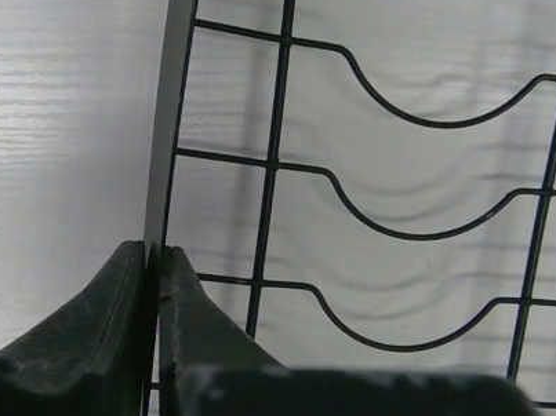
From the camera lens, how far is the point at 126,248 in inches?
5.20

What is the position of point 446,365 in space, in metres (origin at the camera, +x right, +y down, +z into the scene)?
(0.059, 0.056, 0.229)

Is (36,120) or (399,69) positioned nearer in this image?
(36,120)

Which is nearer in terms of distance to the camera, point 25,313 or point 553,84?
point 25,313

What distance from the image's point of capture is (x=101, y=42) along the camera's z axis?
0.175m

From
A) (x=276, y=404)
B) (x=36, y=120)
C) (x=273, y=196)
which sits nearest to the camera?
(x=276, y=404)

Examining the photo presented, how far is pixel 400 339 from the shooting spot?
0.728 feet

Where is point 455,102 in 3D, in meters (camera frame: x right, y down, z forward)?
(0.058, -0.035, 0.209)

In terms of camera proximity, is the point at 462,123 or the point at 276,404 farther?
the point at 462,123

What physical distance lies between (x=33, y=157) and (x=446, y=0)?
0.463ft

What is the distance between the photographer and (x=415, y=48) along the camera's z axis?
20.2 cm

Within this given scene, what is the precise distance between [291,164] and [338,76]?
32 millimetres

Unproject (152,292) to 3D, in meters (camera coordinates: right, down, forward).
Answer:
(-0.027, 0.018, 0.127)

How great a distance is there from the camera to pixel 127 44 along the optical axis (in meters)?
0.177

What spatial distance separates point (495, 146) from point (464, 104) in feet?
0.062

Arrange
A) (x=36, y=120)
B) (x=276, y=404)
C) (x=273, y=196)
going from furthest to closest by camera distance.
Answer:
(x=273, y=196) > (x=36, y=120) > (x=276, y=404)

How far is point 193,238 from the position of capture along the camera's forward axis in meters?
0.195

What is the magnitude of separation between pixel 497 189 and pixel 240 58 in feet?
0.328

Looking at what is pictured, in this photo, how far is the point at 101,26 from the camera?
174 millimetres

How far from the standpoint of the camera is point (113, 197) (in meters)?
0.185

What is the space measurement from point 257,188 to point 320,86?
0.126 feet

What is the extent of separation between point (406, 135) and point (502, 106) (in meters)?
0.035

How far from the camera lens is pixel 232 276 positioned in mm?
201
